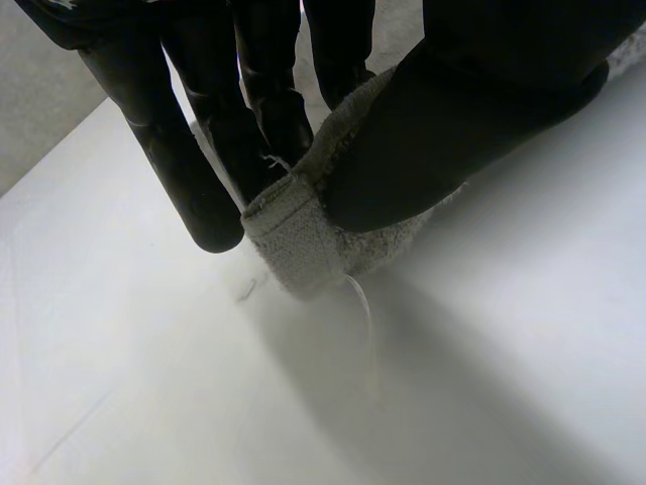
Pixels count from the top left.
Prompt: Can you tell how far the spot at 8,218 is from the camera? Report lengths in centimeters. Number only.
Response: 57.5

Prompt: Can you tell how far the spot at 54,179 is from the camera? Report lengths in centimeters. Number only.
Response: 57.6

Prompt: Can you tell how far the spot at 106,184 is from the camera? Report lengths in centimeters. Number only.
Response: 49.7

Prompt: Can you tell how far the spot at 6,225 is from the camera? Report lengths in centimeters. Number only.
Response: 56.5

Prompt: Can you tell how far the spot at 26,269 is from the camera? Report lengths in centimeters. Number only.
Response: 48.0

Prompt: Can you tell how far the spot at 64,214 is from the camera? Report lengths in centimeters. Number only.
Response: 50.6

